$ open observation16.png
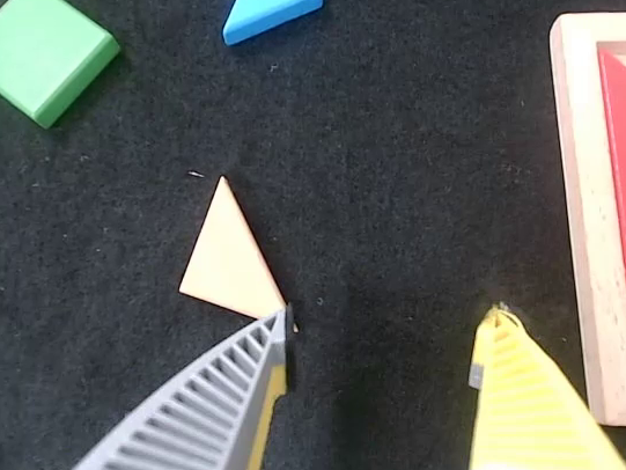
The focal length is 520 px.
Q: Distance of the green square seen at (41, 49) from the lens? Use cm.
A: Depth: 16.1 cm.
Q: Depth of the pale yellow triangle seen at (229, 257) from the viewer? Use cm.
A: Roughly 14.6 cm.
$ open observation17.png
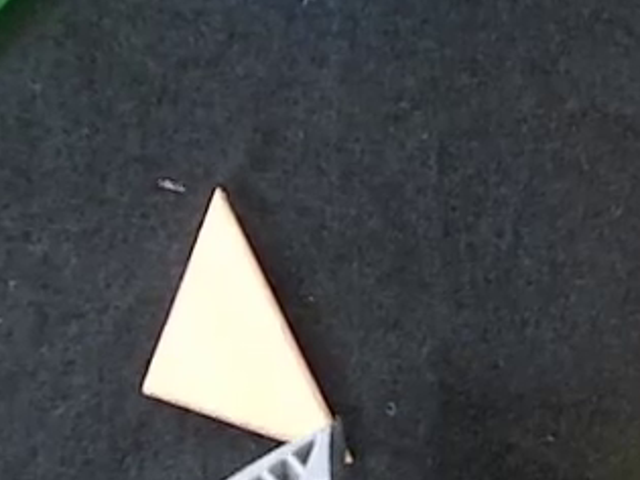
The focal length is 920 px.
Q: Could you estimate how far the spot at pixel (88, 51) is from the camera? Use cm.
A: Roughly 17.0 cm from the viewpoint.
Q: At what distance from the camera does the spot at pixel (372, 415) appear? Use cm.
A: That's 14.7 cm.
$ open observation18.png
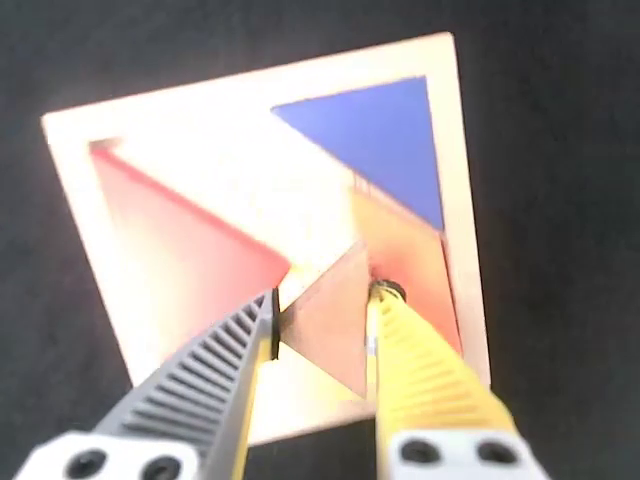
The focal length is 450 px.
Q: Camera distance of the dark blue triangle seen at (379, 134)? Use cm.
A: Roughly 13.2 cm.
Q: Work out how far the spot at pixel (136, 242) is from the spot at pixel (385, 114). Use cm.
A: I'd say 8.2 cm.
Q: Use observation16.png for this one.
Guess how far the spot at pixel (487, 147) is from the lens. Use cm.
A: Looks like 15.9 cm.
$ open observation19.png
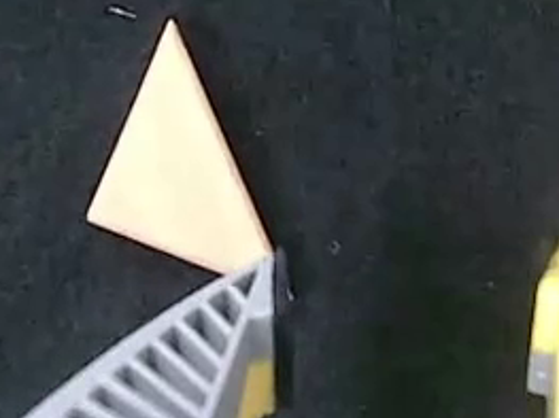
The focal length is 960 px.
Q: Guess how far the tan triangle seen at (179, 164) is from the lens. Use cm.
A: The camera is 15.1 cm from the tan triangle seen at (179, 164).
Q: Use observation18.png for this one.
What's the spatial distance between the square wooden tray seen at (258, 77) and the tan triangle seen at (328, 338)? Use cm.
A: Close to 7.4 cm.
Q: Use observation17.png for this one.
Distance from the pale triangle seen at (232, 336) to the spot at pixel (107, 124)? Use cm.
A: Somewhere around 4.7 cm.
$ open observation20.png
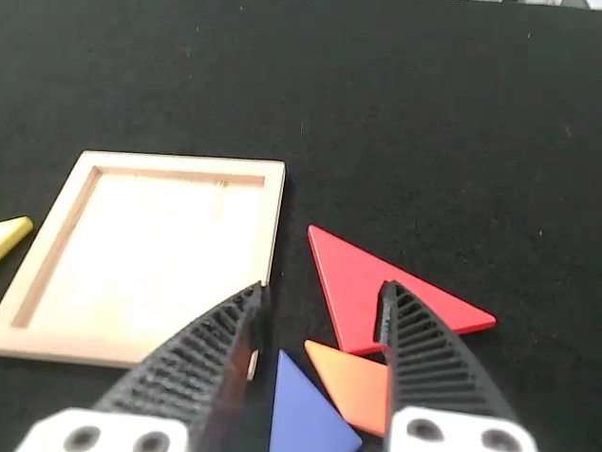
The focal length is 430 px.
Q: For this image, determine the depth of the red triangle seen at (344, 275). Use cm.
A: The red triangle seen at (344, 275) sits about 19.5 cm away.
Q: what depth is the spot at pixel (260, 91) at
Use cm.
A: About 27.0 cm.
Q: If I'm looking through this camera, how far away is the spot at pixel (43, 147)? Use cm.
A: The spot at pixel (43, 147) sits about 25.5 cm away.
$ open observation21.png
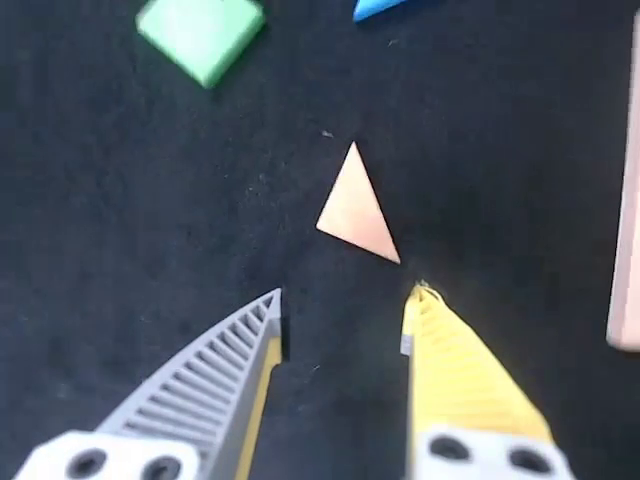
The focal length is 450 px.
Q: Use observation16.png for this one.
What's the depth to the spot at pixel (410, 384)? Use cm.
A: It's about 14.4 cm away.
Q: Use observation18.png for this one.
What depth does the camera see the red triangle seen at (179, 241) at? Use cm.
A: Roughly 13.7 cm from the viewpoint.
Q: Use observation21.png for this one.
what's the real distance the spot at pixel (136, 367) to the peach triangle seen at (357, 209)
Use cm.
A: They're about 10.7 cm apart.
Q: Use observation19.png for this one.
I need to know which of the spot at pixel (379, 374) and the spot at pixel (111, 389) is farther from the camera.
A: It would be the spot at pixel (379, 374).
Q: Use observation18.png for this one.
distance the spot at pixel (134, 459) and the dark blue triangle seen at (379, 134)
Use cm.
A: Roughly 10.1 cm.
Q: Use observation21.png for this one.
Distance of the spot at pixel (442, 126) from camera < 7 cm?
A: No.
